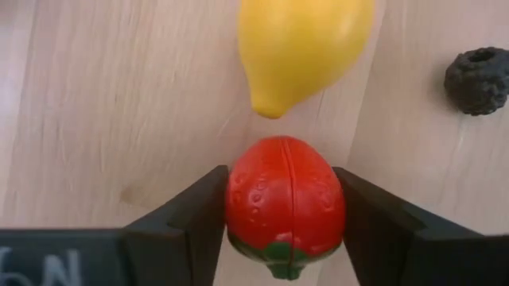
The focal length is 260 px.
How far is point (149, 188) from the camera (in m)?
0.112
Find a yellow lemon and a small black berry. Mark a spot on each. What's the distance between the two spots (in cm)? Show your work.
Yellow lemon: pixel (302, 48), depth ≈ 7.4 cm
Small black berry: pixel (479, 79), depth ≈ 9.8 cm
Difference across the image ≈ 7.3 cm
Depth difference = 9.8 - 7.4 = 2.4 cm
Distance = sqrt(difference across the image^2 + depth difference^2) = sqrt(7.3^2 + 2.4^2) = 7.7 cm
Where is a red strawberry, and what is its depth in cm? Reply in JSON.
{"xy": [284, 195], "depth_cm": 7.8}
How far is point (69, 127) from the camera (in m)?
0.109
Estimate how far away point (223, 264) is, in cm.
11.7
